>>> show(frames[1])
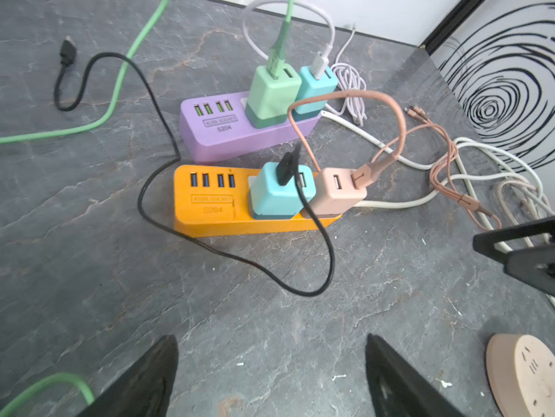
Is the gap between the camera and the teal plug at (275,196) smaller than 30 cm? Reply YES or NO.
YES
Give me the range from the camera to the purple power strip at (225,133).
~22 cm
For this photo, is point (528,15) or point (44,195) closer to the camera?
point (44,195)
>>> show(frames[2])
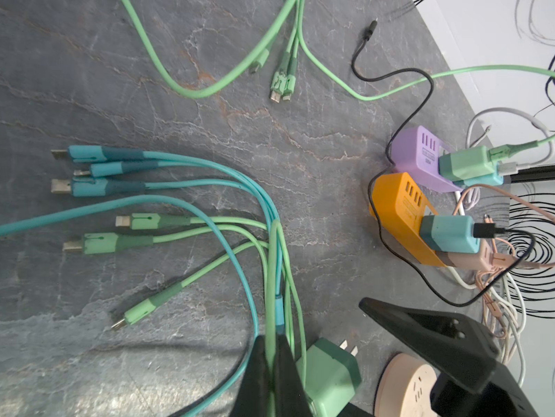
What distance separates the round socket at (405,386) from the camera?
~26 cm
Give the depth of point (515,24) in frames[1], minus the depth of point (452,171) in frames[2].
21 cm
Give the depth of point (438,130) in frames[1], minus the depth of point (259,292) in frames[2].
25 cm
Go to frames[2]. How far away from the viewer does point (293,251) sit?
~20 cm
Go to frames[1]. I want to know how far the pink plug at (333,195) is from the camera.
~18 cm
